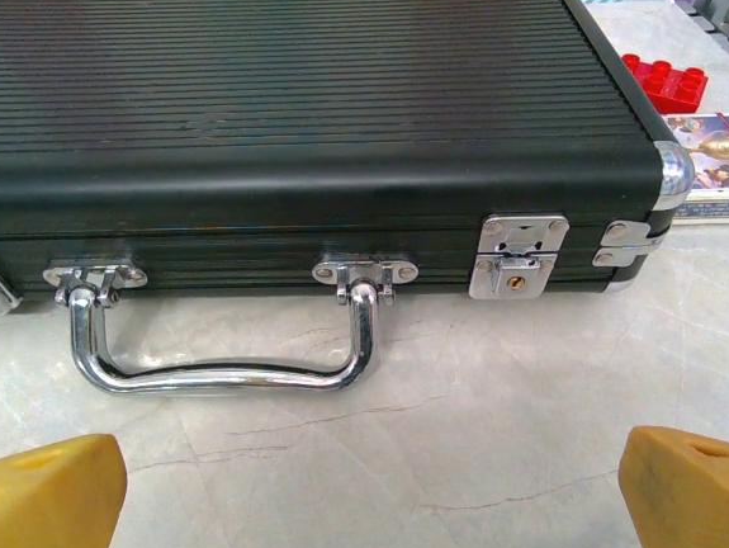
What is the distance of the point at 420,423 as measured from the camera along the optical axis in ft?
0.546

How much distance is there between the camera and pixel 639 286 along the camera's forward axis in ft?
0.656

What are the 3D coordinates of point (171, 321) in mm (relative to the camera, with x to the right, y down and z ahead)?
(-75, 18, 193)

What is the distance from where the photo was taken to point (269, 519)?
0.487 feet

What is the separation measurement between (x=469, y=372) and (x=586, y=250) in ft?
0.189

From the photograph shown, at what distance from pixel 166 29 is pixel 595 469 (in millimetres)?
237

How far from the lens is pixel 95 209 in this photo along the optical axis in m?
0.154

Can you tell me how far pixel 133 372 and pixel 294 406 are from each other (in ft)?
0.200

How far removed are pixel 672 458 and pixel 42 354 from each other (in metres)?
0.202

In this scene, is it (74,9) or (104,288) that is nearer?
(104,288)

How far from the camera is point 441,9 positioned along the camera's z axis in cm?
21.9

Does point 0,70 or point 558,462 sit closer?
point 558,462

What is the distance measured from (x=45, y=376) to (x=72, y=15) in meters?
0.162

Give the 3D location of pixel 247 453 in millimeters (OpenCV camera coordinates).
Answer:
(-38, 58, 161)

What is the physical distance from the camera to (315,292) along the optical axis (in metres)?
0.186

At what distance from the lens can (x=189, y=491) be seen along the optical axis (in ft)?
0.505

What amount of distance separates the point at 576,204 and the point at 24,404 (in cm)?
19.7

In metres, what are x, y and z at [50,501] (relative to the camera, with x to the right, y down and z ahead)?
(-0.047, 0.034, 0.074)

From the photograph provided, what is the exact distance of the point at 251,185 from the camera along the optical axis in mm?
151

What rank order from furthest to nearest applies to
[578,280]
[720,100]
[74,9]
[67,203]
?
[720,100] → [74,9] → [578,280] → [67,203]

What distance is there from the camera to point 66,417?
0.558ft

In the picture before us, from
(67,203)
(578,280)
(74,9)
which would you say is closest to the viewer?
(67,203)
